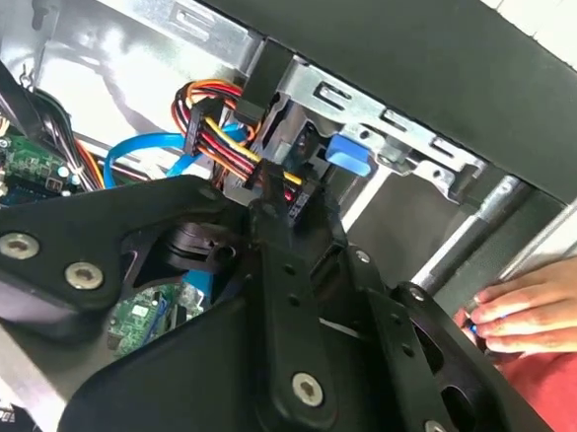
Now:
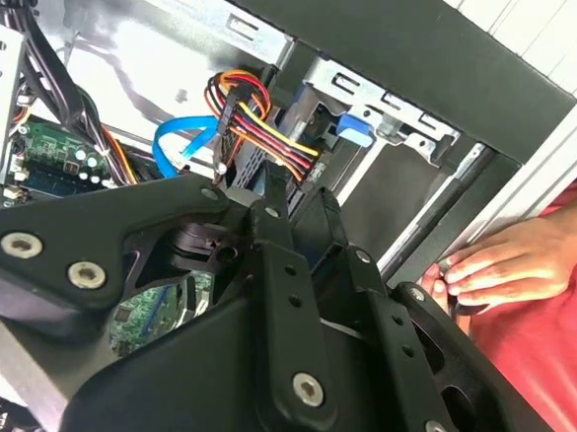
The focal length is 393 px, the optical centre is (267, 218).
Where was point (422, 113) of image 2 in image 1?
[435, 137]
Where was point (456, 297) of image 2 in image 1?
[484, 340]
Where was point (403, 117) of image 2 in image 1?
[411, 141]
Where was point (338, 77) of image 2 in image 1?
[323, 87]
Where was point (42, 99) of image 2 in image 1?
out of view
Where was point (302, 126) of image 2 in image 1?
[286, 149]
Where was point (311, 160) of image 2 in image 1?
[293, 189]
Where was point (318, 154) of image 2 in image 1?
[301, 182]
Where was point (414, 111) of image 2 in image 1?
[424, 134]
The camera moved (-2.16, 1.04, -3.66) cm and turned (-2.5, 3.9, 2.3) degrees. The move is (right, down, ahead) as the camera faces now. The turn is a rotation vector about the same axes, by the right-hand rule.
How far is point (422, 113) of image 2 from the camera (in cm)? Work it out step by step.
Same point in image 1: (435, 137)
Lens distortion: small
Without the rotation = (435, 137) rotated by (2.5, -3.9, -2.3) degrees = (402, 115)
Shift in x = 402 − 422 = -20 px
Pixels from centre = 402 − 267 = 135 px
Depth = (focal length × move right − pixels from centre × move ahead) ÷ shift = (393 × (-2.16) − 135 × (-3.66)) ÷ (-20) = (-848.88 − (-494.1)) ÷ (-20) = -354.78 ÷ (-20) = 17.7 cm
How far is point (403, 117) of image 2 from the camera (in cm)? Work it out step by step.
Same point in image 1: (411, 141)
Lens distortion: small
Without the rotation = (411, 141) rotated by (2.5, -3.9, -2.3) degrees = (379, 120)
Shift in x = 379 − 403 = -24 px
Pixels from centre = 379 − 267 = 112 px
Depth = (focal length × move right − pixels from centre × move ahead) ÷ shift = (393 × (-2.16) − 112 × (-3.66)) ÷ (-24) = (-848.88 − (-409.92)) ÷ (-24) = -438.96 ÷ (-24) = 18.3 cm
